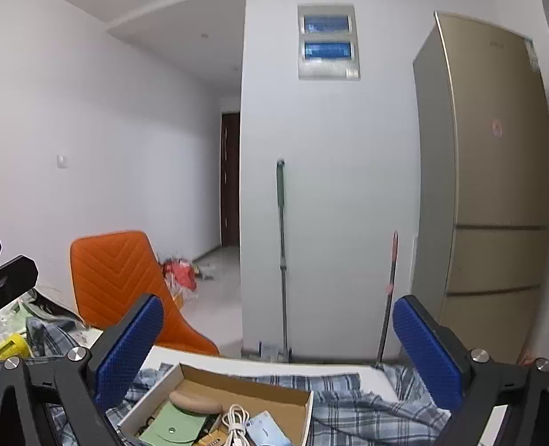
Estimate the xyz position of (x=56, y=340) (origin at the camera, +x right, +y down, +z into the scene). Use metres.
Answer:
(-0.369, 0.201, 0.319)

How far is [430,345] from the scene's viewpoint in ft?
0.25

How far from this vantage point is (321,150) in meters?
1.34

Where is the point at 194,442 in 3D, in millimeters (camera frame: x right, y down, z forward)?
(-109, 302, 272)

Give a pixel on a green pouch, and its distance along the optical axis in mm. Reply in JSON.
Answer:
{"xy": [173, 431], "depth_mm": 275}

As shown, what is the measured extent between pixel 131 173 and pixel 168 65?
4.469 ft

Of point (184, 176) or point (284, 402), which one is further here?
point (184, 176)

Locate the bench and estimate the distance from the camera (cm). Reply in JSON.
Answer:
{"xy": [206, 362], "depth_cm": 49.7}

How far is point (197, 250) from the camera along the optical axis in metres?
3.64

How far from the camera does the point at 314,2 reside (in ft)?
3.94

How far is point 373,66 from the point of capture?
47.49 inches

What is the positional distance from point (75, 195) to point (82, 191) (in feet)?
0.28

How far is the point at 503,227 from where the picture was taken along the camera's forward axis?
0.73 meters

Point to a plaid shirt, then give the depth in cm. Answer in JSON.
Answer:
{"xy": [371, 422], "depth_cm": 29.8}

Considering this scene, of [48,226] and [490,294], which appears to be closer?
[490,294]

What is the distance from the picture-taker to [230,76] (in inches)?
128.00

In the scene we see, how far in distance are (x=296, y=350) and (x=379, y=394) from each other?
4.007 feet

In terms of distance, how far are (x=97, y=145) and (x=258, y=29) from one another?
59.02 inches

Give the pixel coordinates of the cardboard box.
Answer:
(305, 418)

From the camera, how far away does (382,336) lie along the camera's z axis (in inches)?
42.02

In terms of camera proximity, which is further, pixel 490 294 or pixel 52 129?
pixel 52 129
